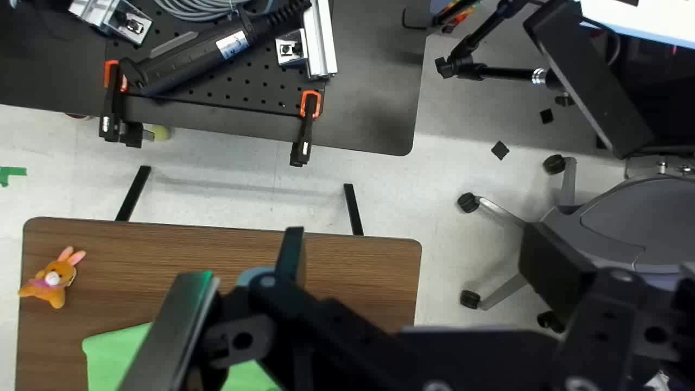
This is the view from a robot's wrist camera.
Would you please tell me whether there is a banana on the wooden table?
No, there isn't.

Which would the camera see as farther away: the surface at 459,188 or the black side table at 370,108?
The surface at 459,188.

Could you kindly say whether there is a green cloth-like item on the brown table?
Yes, there is.

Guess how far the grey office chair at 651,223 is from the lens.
0.88 metres.

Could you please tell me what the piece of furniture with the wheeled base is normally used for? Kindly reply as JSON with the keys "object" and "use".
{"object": "office chair", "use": "sitting on, usually at a desk"}

